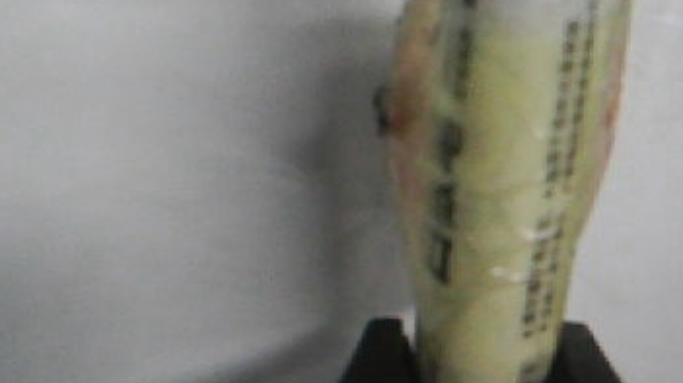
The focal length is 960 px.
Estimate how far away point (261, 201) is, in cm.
12.1
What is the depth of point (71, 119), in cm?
11.4
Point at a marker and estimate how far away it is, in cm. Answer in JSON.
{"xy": [510, 47], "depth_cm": 8.3}
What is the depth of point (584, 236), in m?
0.141
